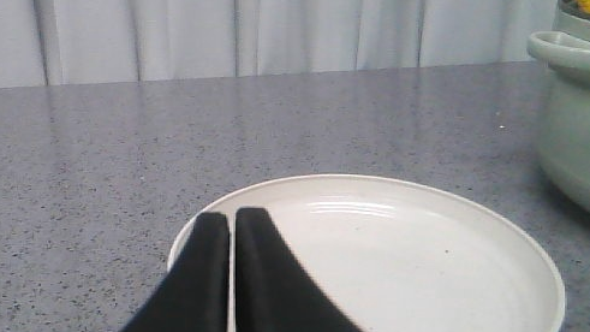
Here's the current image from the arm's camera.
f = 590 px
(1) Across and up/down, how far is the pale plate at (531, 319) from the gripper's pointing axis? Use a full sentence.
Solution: In the end effector's frame, pointing the fingers straight at the pale plate at (531, 319) calls for a shift of 14.3 cm right and 12.4 cm down.
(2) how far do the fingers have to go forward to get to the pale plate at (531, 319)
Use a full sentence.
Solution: Along the gripper's pointing direction, the pale plate at (531, 319) lies ahead of the fingertips by 11.8 cm.
